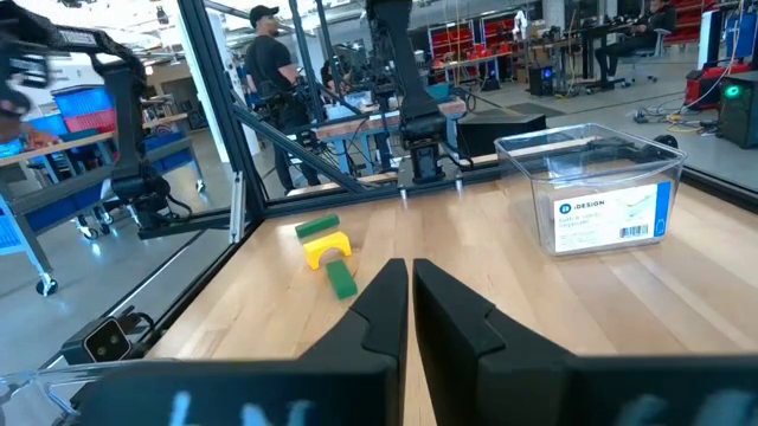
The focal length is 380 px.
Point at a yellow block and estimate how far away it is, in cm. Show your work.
Location: (335, 240)
Endpoints: (307, 257), (349, 242)
Apparent size = sqrt((349 - 307)^2 + (257 - 242)^2) = 45 px
Physical size: about 6.3 cm
Distance = focal length * physical size / apparent size = 380 * 6.3 / 45 = 53.2 cm
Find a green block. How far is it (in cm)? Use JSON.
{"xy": [340, 278], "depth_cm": 47.4}
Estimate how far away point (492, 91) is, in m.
5.16
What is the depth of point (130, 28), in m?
4.35
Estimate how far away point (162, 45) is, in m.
4.54
